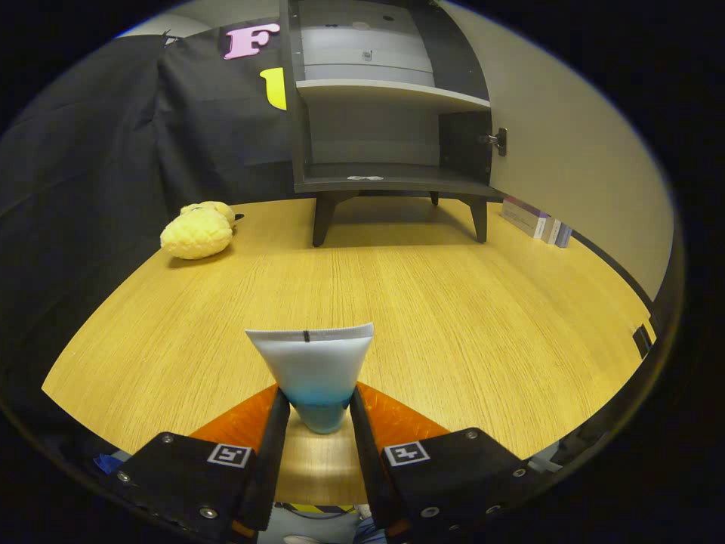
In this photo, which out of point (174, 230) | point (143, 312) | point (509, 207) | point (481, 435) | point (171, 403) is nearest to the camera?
point (481, 435)

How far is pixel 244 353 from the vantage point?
0.203 metres

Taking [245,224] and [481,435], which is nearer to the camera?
[481,435]

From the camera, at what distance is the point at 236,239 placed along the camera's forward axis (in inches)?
16.98

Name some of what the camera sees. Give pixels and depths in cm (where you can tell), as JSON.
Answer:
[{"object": "dark cabinet", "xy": [377, 143], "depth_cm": 52.0}, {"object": "pale shelf", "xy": [392, 92]}, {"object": "yellow plush toy", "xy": [197, 229], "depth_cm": 33.5}, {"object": "small dark knob", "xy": [498, 140], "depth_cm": 30.5}, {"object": "squeeze tube", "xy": [313, 370]}, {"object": "wooden counter", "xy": [437, 302], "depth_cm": 28.3}]

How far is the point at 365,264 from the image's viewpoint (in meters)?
0.354

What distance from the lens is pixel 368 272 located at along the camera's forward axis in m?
0.336

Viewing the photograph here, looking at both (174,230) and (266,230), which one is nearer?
(174,230)

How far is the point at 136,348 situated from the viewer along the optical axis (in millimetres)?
177

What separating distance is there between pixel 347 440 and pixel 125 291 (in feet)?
1.364

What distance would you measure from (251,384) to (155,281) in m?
0.286

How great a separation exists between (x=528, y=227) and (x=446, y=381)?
54.5 cm

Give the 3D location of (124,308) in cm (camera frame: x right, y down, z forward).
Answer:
(-34.1, 5.8, 23.1)

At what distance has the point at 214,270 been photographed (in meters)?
0.331

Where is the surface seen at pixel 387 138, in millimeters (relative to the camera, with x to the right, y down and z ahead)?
(74, -365, 513)

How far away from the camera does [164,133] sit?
1.740ft

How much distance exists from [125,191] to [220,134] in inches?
15.61

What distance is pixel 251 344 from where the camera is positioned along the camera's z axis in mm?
214
